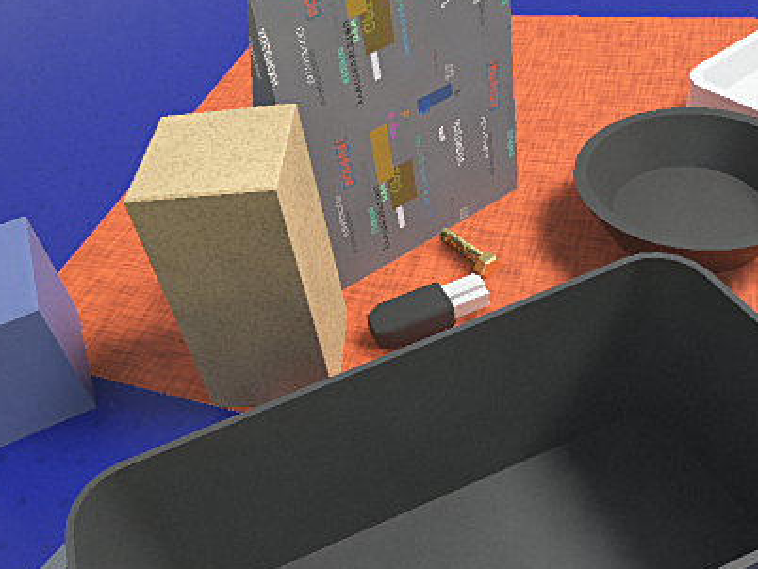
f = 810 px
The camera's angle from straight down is 45°.
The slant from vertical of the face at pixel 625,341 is 0°.
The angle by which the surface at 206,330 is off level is 90°.
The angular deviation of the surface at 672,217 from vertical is 90°.
